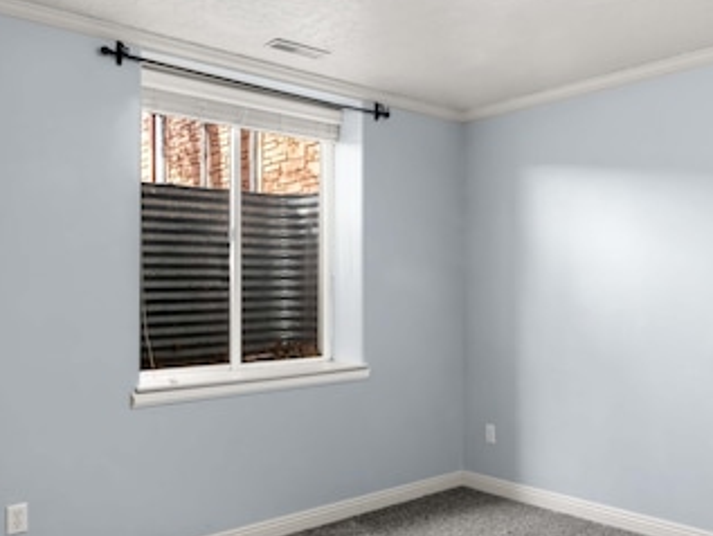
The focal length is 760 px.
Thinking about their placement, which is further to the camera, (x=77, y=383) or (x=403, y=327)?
(x=403, y=327)

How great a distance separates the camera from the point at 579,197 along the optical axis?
3.97 metres

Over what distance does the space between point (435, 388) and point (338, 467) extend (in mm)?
804

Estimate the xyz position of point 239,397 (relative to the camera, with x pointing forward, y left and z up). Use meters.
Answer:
(3.71, 0.55, -0.63)

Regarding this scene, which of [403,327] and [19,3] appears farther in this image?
[403,327]

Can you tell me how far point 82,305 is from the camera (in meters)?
3.29

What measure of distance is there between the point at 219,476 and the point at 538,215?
217 cm

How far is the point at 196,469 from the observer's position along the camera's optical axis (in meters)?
3.55

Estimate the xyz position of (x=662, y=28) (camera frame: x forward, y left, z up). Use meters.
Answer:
(3.14, -1.29, 1.00)

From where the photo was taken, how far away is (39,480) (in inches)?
123

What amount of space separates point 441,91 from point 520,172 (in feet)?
2.06

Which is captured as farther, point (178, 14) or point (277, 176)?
point (277, 176)

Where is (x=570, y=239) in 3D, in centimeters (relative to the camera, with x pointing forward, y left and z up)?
(400, -116, 15)

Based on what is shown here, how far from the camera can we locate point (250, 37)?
3467mm

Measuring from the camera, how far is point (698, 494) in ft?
11.0

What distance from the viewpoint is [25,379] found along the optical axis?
123 inches

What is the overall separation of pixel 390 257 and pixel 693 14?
2021mm

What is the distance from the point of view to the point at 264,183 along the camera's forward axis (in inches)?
164

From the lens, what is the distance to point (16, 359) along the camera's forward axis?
3114mm

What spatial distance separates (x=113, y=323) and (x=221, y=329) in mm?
672

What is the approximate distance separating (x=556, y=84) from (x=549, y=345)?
141 cm
